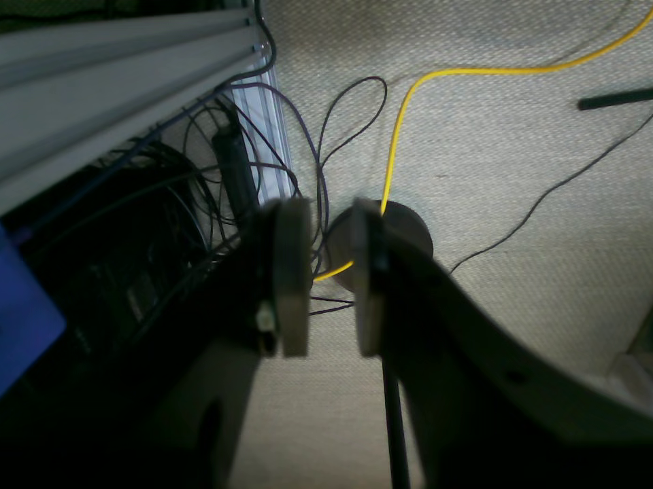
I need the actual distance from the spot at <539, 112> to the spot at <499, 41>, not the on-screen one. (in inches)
5 inches

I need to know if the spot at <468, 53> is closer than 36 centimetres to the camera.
No

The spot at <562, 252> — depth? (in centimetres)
73 centimetres

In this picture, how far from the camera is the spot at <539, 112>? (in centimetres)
59 centimetres

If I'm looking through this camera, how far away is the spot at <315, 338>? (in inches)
36 inches

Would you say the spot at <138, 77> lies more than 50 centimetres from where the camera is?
No

